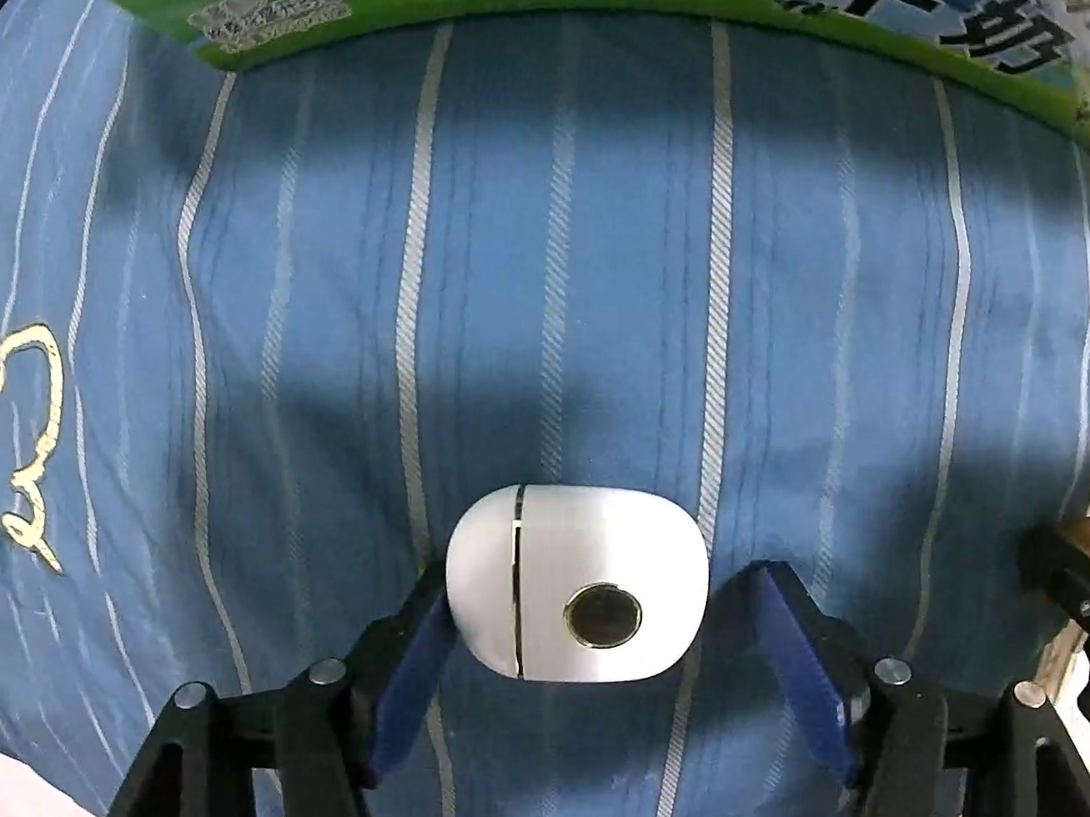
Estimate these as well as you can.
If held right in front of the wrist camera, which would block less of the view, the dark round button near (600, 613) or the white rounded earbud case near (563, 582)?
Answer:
the dark round button
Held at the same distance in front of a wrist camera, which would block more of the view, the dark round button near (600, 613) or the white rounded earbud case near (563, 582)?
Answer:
the white rounded earbud case
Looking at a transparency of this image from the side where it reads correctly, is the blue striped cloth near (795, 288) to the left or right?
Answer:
right
